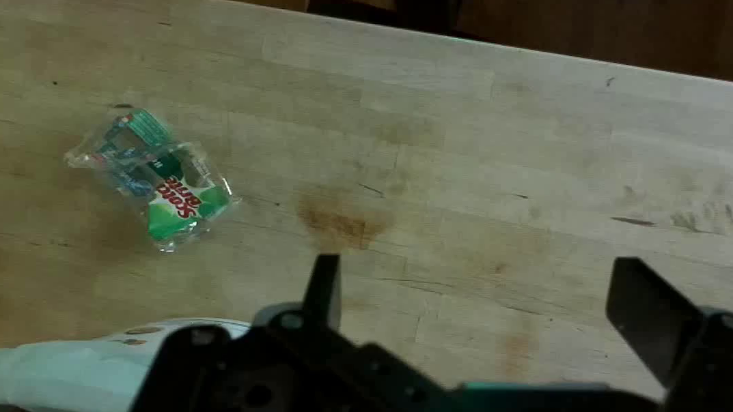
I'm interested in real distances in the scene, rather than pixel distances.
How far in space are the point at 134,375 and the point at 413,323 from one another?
231 mm

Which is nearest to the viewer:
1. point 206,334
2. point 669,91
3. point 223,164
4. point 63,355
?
point 206,334

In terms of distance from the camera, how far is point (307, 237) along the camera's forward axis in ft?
1.409

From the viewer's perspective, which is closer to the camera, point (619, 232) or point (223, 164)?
point (619, 232)

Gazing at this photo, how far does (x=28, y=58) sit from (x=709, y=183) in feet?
1.921

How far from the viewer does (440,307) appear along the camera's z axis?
0.414m

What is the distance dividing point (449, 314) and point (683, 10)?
1.089 metres

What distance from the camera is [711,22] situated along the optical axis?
1108 millimetres

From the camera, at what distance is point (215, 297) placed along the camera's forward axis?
44.7cm

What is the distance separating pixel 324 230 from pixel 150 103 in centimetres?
19.1

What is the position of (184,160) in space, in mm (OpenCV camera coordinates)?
(-153, -38, 427)

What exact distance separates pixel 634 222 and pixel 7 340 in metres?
0.573

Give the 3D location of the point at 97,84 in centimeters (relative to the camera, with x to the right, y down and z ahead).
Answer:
(-23.9, -10.8, 45.6)

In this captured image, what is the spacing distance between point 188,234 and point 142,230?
0.191ft

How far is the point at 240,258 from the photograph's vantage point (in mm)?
441

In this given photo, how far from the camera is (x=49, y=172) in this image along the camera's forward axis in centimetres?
46.8

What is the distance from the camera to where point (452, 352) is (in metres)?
0.414

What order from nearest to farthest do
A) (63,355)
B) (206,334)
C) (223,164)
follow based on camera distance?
1. (206,334)
2. (63,355)
3. (223,164)

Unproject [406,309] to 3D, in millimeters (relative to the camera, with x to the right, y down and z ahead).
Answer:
(33, 87, 418)

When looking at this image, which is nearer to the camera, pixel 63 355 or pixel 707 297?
pixel 63 355

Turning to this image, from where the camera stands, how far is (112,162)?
429 mm

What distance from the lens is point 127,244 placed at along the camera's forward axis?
459 mm
